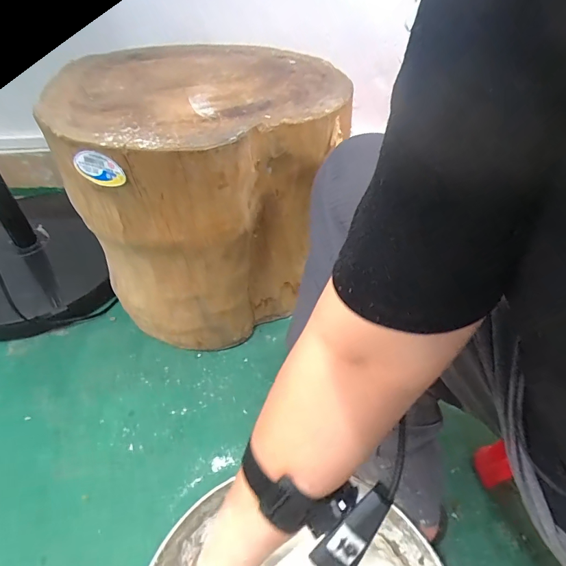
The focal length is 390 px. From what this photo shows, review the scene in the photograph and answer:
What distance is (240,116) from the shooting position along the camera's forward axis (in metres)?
0.472

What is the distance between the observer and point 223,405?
0.603 metres

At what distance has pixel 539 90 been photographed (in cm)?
23.6

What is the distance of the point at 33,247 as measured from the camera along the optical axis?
29.91 inches

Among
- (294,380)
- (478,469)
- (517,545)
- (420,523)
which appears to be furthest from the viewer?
(478,469)

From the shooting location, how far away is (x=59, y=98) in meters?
0.485

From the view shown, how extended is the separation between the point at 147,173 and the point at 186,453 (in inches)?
14.94

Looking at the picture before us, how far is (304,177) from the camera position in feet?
1.747

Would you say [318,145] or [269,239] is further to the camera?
[269,239]

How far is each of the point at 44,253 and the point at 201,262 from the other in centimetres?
42.6

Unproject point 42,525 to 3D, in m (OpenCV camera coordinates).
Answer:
(-0.296, 0.299, 0.482)

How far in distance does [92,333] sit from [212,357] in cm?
21.9

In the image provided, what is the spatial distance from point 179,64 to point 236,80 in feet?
0.384

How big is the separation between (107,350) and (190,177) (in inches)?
14.67

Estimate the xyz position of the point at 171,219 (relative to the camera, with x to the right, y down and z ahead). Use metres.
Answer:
(-0.137, -0.078, 0.480)

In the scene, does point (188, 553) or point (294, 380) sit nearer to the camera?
point (294, 380)

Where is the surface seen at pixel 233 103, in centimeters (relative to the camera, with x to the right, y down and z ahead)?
(-6.3, -22.7, 49.4)

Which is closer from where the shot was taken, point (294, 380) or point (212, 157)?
point (294, 380)

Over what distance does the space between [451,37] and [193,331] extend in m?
0.530

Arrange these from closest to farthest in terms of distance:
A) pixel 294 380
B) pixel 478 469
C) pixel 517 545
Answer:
pixel 294 380 → pixel 517 545 → pixel 478 469

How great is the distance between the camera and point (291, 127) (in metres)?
0.470

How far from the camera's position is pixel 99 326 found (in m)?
0.694

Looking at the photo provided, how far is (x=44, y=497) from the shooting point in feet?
1.665
